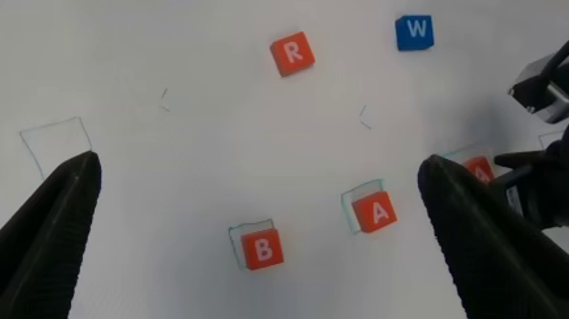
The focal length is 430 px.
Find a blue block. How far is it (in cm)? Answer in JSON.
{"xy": [413, 26], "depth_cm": 39.6}
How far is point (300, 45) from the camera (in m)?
0.37
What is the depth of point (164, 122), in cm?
36.4
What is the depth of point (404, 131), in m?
0.41
